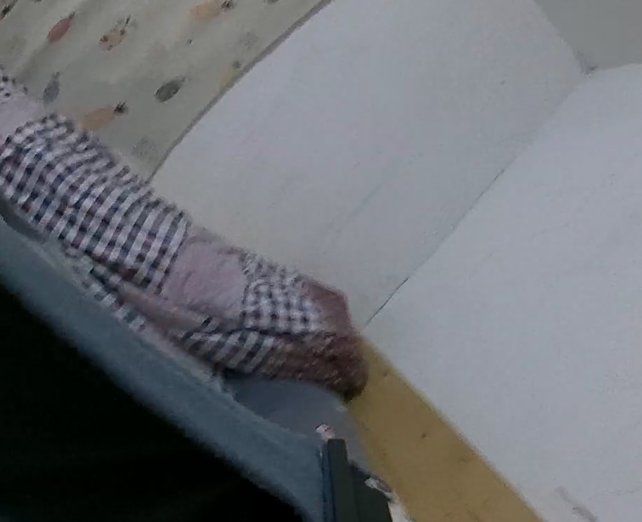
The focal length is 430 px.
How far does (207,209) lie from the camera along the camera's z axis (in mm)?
1599

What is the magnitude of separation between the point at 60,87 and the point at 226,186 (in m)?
0.796

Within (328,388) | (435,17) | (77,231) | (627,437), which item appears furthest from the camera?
(435,17)

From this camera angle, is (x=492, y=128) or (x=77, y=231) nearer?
(x=77, y=231)

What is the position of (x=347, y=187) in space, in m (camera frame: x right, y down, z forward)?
(0.104, -0.299, 1.738)

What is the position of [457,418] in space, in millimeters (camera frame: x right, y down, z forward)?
(373, 414, 1073)

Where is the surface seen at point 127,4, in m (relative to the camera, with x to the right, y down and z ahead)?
(-0.736, -1.050, 1.369)

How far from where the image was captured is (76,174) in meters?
1.045

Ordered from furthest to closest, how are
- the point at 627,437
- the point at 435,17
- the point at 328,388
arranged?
the point at 435,17
the point at 328,388
the point at 627,437

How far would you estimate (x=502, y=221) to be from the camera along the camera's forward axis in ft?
5.332

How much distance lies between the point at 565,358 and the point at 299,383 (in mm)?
767

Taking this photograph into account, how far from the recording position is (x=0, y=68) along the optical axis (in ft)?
3.774

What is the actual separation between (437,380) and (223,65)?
1.370 m

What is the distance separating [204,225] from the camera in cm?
160.5

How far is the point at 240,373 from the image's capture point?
126.9 centimetres

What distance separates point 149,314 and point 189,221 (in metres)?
0.424

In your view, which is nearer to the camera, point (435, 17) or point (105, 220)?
point (105, 220)

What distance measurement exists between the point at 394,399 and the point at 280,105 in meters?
1.155

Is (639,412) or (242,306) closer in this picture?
(639,412)

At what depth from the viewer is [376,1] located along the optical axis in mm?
1638

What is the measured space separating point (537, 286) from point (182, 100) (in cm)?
139.3

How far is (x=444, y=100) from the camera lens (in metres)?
1.792

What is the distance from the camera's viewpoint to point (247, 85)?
157.0 cm
